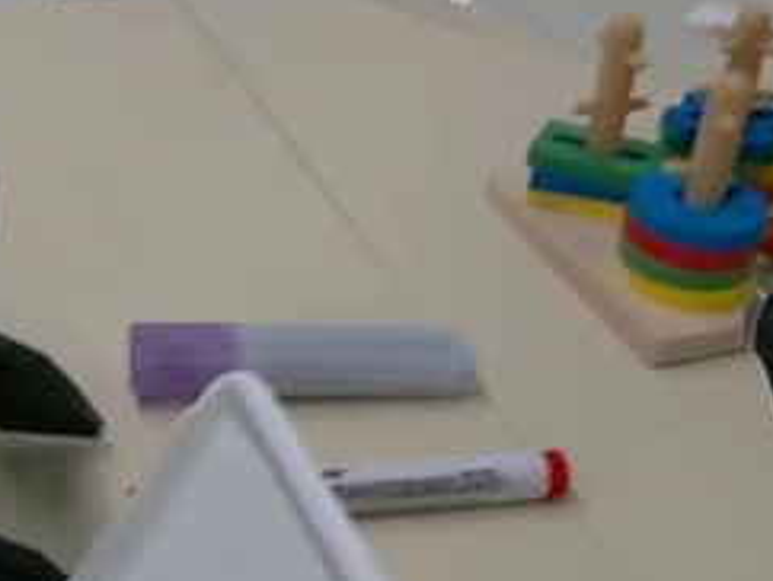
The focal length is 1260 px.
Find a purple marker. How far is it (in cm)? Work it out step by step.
Position in the image: (174, 359)
Opposite edges: (132, 363), (474, 363)
Size in pixels = 474 - 132 = 342 px
Actual size ≈ 11.4 cm
Depth = focal length × actual size / size in pixels = 1260 × 11.4 / 342 = 42.0 cm
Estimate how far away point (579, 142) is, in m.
0.519
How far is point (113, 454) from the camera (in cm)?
38.7
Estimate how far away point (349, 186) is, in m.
0.546
